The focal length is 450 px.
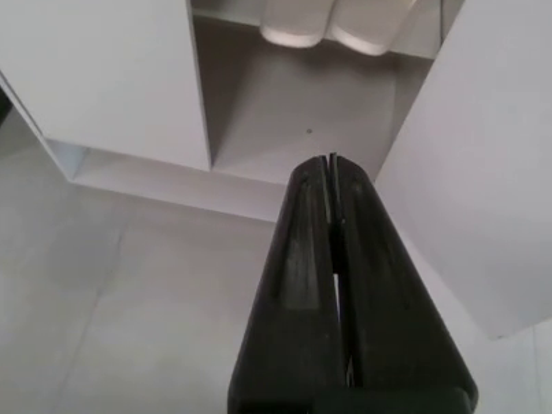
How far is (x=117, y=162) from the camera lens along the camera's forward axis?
0.802 meters

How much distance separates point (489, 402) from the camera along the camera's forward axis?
64.8cm

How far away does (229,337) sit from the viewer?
69.0 centimetres

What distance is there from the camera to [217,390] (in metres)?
0.659

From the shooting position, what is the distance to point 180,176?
31.18 inches

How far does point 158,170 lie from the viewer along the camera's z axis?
0.795 meters

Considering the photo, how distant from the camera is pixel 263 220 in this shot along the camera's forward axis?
0.768 metres
